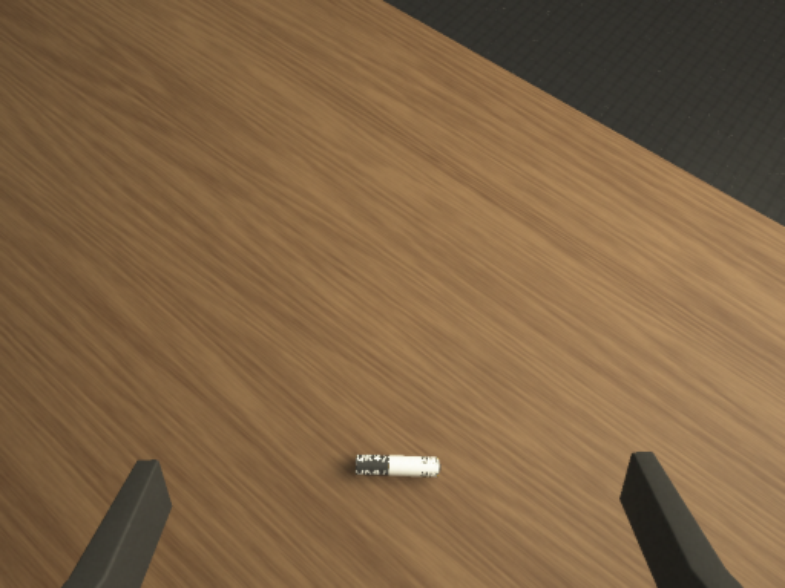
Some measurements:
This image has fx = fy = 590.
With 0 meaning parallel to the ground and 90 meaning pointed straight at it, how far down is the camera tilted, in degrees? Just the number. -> 63
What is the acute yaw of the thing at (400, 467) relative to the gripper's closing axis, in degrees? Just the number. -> 2
